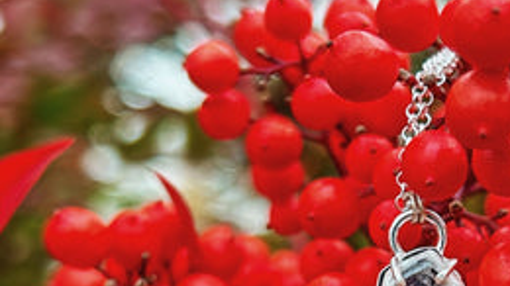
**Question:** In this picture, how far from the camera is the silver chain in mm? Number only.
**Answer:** 143

